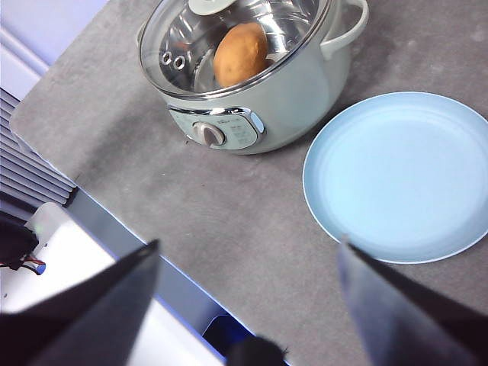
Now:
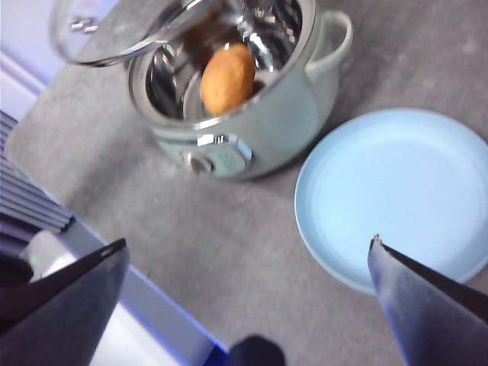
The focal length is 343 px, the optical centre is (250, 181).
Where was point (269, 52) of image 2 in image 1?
[282, 34]
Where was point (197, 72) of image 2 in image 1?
[210, 48]
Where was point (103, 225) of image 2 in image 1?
[110, 197]
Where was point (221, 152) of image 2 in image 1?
[234, 123]
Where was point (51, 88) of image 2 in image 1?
[58, 65]
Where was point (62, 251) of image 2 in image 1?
[66, 220]
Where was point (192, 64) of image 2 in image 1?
[207, 40]
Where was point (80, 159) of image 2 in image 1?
[87, 134]
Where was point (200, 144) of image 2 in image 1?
[212, 113]
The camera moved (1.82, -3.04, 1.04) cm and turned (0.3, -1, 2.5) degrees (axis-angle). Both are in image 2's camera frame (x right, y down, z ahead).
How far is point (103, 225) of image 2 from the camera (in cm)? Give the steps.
Match in image 1: (110, 197)
Lens distortion: small
Corrected for the turn = (110, 197) rotated by (-0.3, 1, -2.5) degrees = (118, 205)
Shift in y = 205 − 225 = -20 px
Pixels from centre = 205 − 181 = 24 px
Depth = (focal length × move down − pixels from centre × move ahead) ÷ shift = (343 × (-3.04) − 24 × 1.04) ÷ (-20) = (-1042.72 − 24.96) ÷ (-20) = -1067.68 ÷ (-20) = 53.4 cm
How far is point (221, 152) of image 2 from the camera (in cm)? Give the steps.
Match in image 1: (234, 123)
Lens distortion: small
Corrected for the turn = (234, 123) rotated by (-0.3, 1, -2.5) degrees = (238, 126)
Shift in y = 126 − 152 = -26 px
Pixels from centre = 126 − 181 = -55 px
Depth = (focal length × move down − pixels from centre × move ahead) ÷ shift = (343 × (-3.04) − (-55) × 1.04) ÷ (-26) = (-1042.72 − (-57.2)) ÷ (-26) = -985.52 ÷ (-26) = 37.9 cm
